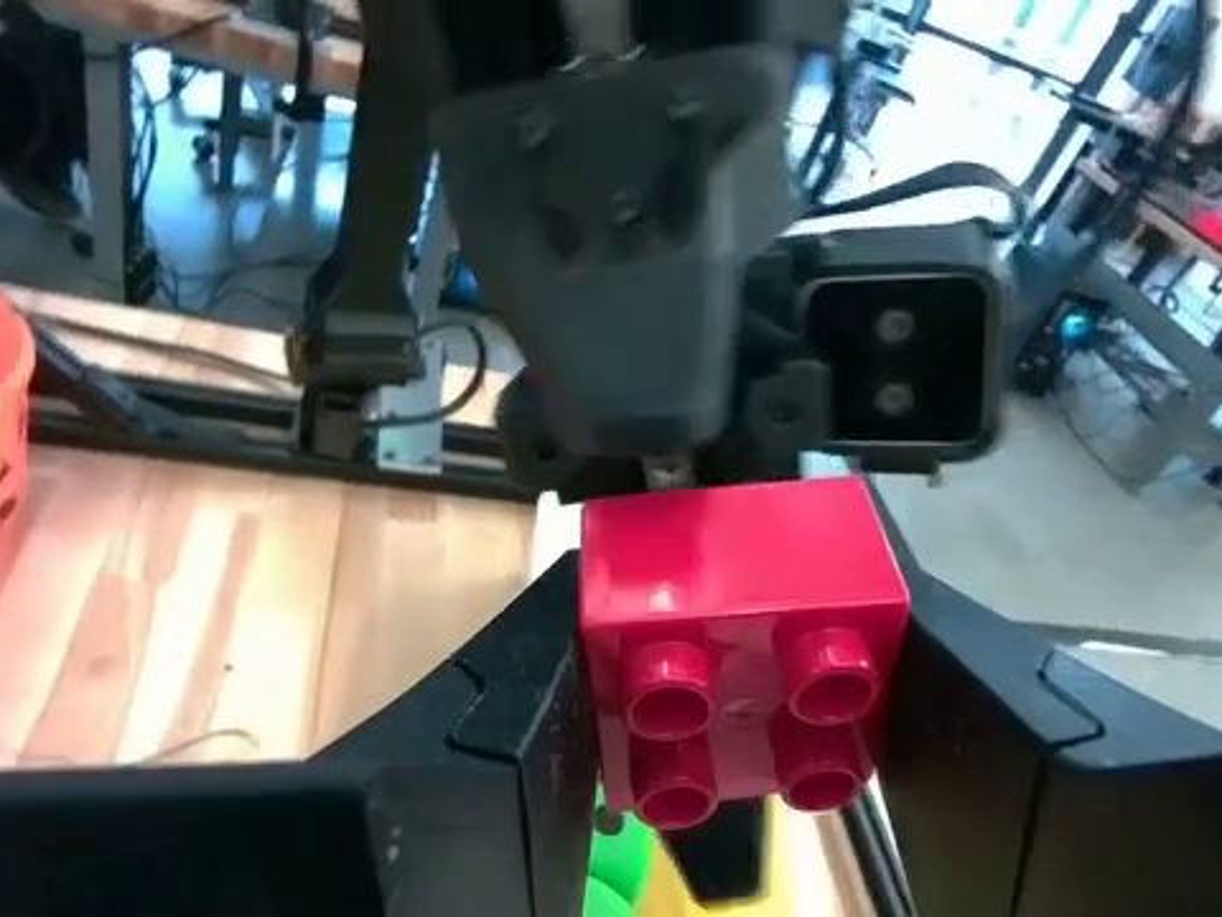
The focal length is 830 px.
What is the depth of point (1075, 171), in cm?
364.7
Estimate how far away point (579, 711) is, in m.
0.080
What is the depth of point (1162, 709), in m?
0.065
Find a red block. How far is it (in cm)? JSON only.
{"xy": [742, 648], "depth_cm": 8.3}
